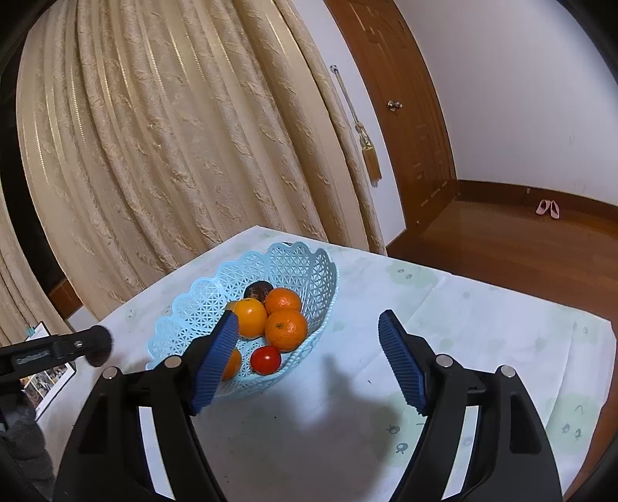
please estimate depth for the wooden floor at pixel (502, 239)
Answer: 125.6 cm
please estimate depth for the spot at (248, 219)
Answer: 86.6 cm
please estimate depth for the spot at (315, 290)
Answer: 24.6 cm
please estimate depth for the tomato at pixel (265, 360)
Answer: 18.3 cm
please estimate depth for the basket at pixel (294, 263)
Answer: 28.3 cm
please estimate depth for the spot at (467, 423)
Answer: 9.4 cm
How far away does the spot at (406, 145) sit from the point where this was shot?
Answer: 139.4 cm
